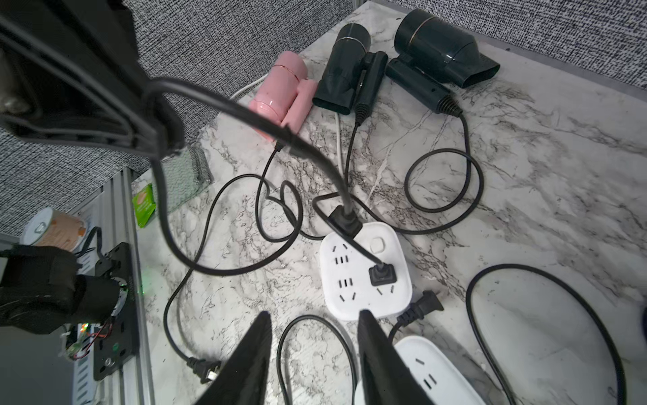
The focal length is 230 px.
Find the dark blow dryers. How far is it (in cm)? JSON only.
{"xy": [346, 59], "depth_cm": 39.2}
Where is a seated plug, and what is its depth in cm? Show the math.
Location: (381, 273)
Opposite edges: (369, 276), (394, 272)
Span in pixels = sqrt((394 - 369)^2 + (276 - 272)^2) = 25 px
True span: about 2.7 cm
Depth = focal length * true span / span in pixels = 230 * 2.7 / 25 = 24.8 cm
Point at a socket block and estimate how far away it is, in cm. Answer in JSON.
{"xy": [364, 291], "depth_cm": 25.2}
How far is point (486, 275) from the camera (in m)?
0.249
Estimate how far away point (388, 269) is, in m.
0.245
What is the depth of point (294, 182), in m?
0.385
